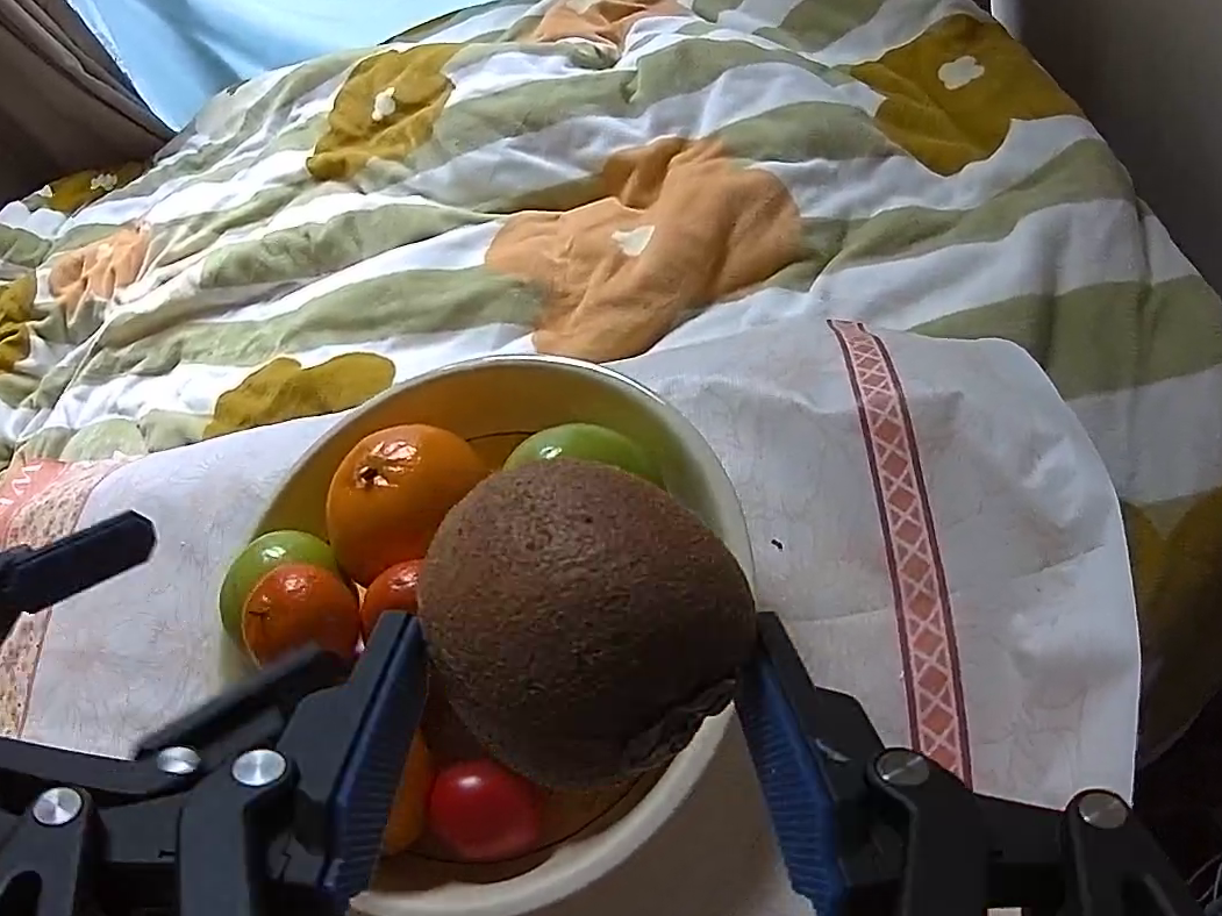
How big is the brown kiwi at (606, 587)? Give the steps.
Physical size ≈ 4.9 cm
Opposite edges: (466, 731), (685, 508)
Apparent size = √((685 − 466)² + (731 − 508)²) = 313 px
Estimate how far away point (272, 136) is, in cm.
97.8
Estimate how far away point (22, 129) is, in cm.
115.0
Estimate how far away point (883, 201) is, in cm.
51.9
